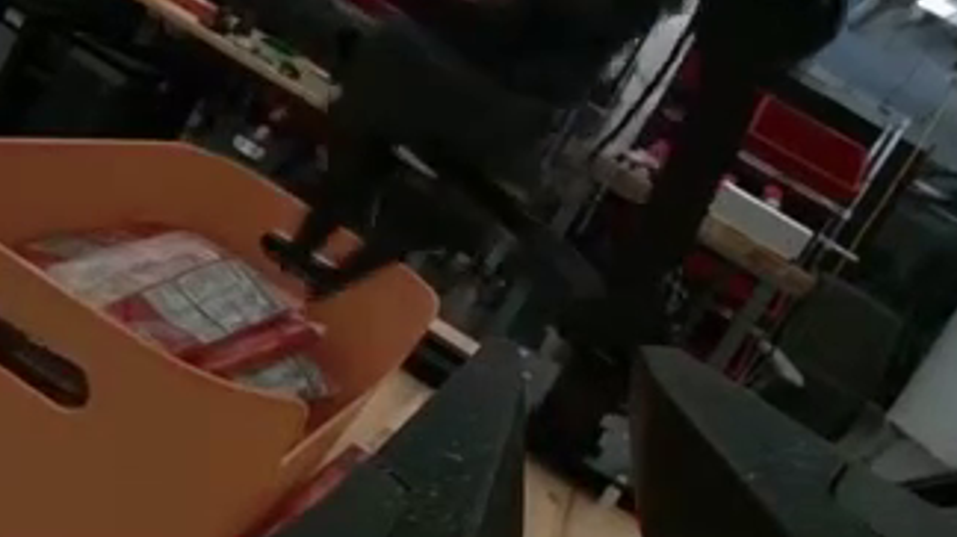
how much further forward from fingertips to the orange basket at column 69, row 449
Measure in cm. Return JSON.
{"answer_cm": 19.2}
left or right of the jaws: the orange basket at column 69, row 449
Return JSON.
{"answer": "left"}
